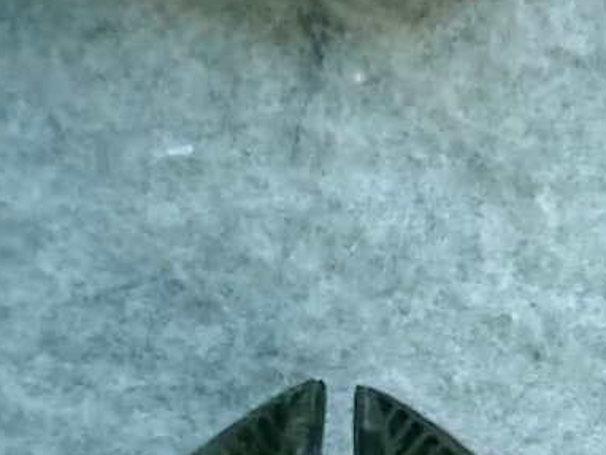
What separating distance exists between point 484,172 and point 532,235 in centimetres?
1.6

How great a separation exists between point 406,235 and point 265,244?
0.027 meters

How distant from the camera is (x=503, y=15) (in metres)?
0.144

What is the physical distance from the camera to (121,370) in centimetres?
13.4

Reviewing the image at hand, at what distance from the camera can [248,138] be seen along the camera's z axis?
0.461ft

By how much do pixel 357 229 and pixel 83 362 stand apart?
0.056m

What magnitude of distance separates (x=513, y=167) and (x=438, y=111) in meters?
0.018

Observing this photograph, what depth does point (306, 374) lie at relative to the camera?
133mm

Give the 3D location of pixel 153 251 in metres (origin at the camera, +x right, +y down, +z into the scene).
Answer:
(-0.028, 0.005, 0.137)

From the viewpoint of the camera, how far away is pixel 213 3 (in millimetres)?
145

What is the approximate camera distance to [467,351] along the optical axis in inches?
5.24

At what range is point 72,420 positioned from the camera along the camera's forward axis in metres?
0.133

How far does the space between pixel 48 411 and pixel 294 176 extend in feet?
0.201

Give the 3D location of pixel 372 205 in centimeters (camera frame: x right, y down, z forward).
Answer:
(1.3, -0.4, 13.8)

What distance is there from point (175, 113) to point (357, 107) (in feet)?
0.114

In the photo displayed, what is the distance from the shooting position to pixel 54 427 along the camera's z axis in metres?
0.133

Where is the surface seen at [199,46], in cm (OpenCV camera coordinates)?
(-2.0, -3.5, 14.4)

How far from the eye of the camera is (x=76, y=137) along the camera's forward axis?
0.141 m
